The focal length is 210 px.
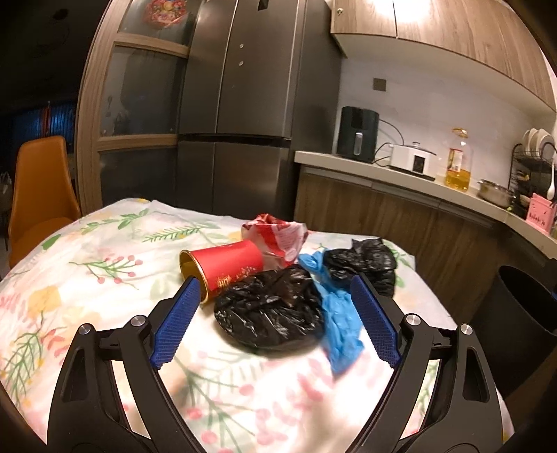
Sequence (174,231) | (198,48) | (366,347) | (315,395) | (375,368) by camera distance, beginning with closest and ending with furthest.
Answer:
1. (315,395)
2. (375,368)
3. (366,347)
4. (174,231)
5. (198,48)

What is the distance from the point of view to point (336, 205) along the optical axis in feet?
2.806

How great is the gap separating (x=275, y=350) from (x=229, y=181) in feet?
2.797

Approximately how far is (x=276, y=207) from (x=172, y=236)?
22.48 inches

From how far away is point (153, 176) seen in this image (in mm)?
1092

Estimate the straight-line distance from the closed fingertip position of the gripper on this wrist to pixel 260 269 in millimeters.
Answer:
115

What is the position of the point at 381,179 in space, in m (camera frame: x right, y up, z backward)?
(0.397, 0.162, -0.725)

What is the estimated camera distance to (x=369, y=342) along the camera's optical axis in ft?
0.584

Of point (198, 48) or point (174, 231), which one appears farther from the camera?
point (198, 48)

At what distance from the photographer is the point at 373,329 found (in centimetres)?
8.0

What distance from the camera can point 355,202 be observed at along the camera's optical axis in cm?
81.3

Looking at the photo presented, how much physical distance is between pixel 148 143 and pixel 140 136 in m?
0.069

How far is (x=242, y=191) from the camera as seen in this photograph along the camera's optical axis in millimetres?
916

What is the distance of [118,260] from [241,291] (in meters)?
0.202

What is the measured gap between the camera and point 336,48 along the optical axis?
952mm

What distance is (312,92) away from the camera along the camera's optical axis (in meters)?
0.854

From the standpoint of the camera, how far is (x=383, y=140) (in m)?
1.124

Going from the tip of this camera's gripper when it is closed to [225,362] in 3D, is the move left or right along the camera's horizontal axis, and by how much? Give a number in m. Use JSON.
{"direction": "left", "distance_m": 0.043}

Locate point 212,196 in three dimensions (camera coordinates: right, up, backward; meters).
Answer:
(-0.316, 0.126, -1.019)

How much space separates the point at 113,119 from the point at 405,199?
1397 mm

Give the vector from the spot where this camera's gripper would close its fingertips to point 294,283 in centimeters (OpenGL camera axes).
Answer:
(1.7, -2.0, -5.4)

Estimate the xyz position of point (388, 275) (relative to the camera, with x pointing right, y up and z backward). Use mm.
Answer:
(123, -58, -205)

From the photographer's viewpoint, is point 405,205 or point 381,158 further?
point 381,158

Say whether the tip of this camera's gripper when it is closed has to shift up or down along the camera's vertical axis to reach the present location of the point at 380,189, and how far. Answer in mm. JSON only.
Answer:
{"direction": "up", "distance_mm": 163}

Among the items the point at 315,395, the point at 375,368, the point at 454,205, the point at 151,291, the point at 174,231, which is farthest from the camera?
the point at 454,205

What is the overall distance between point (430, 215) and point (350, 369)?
2.475 ft

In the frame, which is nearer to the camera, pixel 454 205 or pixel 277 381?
pixel 277 381
